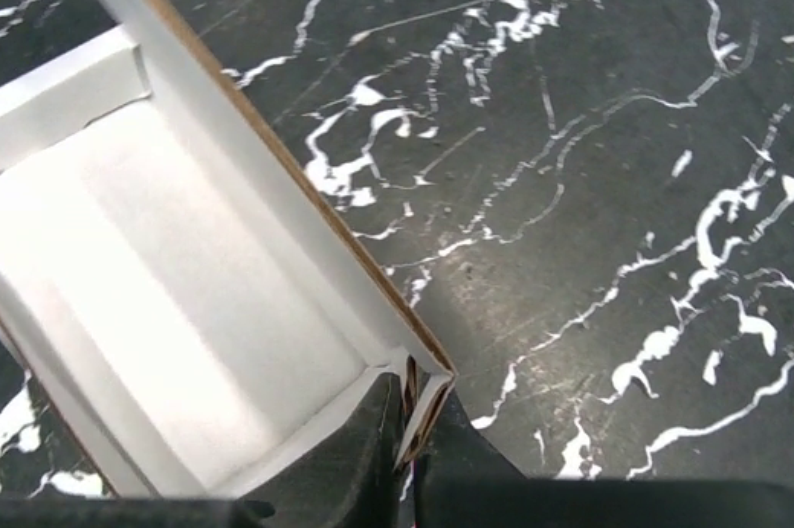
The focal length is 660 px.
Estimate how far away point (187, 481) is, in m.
0.20
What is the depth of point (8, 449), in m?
0.21
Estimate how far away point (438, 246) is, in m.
0.22
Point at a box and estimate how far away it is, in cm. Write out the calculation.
Position in the image: (113, 209)
Edges: (28, 368), (288, 154)
Apparent size = sqrt((288 - 28)^2 + (368 - 154)^2) = 337 px
True size ≈ 10.4 cm
Distance from the camera = focal length * true size / apparent size = 660 * 10.4 / 337 = 20.4 cm
